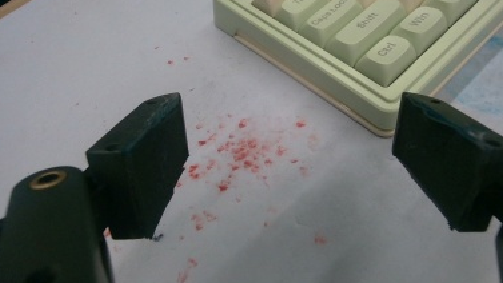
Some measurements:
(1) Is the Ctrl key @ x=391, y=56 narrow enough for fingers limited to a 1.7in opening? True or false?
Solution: True
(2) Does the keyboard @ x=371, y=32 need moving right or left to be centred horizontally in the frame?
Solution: Left
